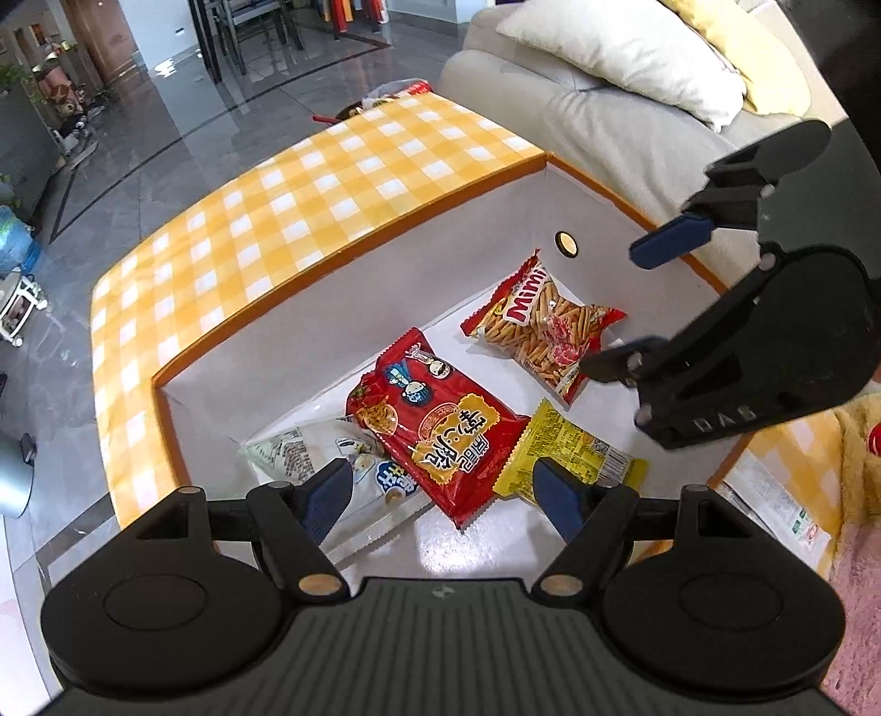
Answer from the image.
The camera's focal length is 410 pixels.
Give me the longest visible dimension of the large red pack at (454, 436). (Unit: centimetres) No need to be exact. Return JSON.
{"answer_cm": 11}
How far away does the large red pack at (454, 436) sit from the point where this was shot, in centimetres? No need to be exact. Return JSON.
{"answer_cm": 25}
